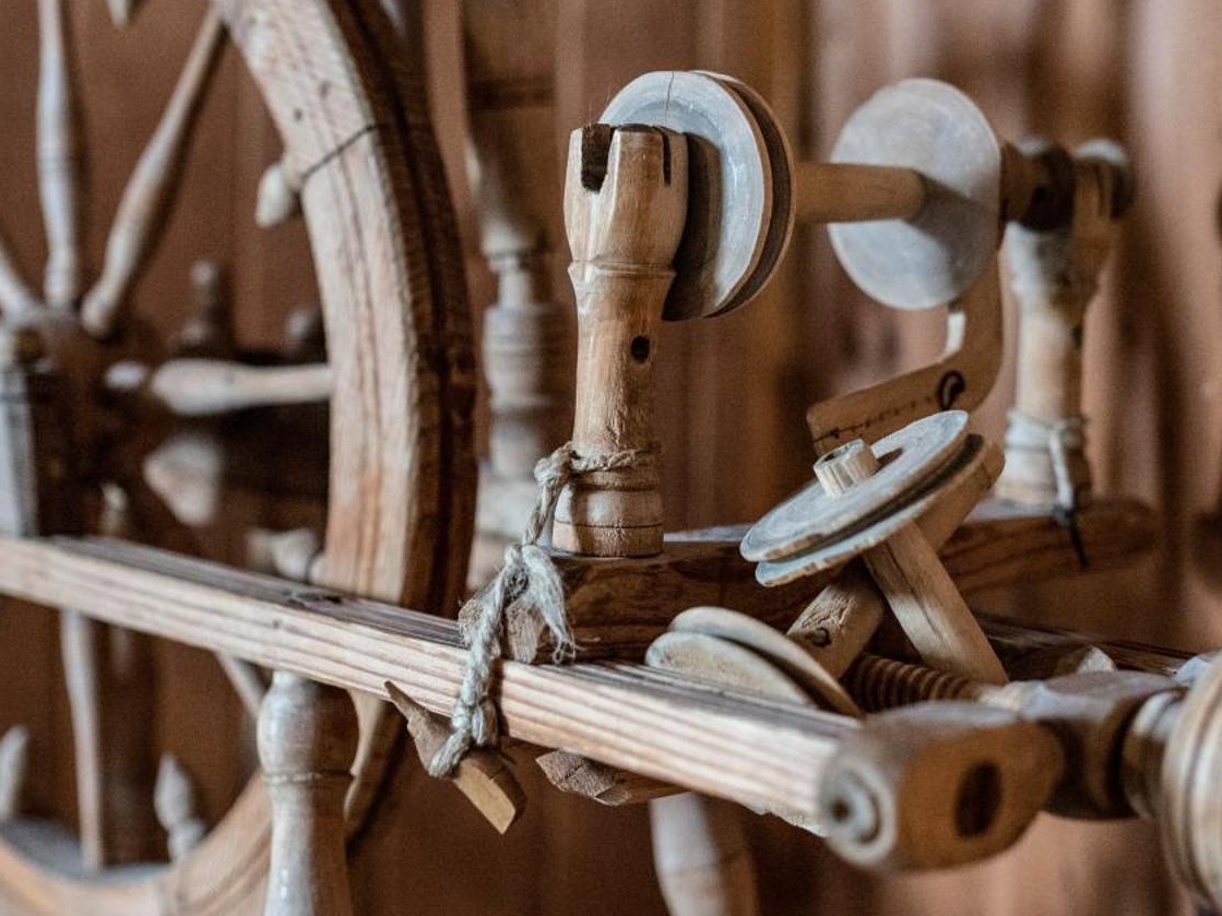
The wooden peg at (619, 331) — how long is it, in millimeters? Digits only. 126
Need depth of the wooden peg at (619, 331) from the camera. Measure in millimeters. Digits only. 842
